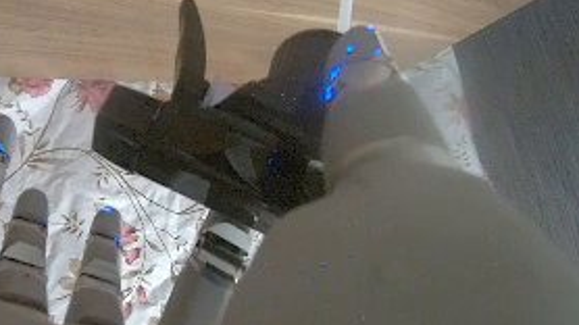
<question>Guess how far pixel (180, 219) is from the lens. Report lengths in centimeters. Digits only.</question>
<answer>59.0</answer>
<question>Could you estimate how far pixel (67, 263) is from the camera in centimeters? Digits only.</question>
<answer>47.5</answer>
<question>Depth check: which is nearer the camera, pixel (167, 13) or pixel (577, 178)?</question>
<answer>pixel (167, 13)</answer>
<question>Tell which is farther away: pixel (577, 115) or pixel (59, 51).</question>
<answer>pixel (577, 115)</answer>
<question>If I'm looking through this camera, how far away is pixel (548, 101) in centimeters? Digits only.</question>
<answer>197.4</answer>
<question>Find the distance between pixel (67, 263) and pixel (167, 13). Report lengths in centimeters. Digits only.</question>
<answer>28.0</answer>
